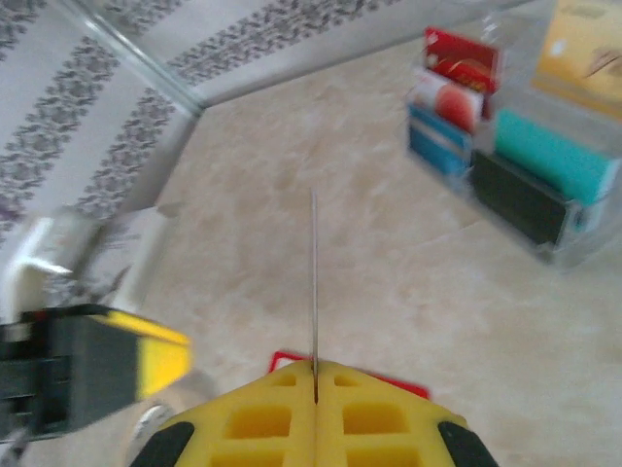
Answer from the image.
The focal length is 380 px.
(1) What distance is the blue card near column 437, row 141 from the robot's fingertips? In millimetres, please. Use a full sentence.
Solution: The straight-line distance between the gripper tips and the blue card near column 437, row 141 is 289 mm.
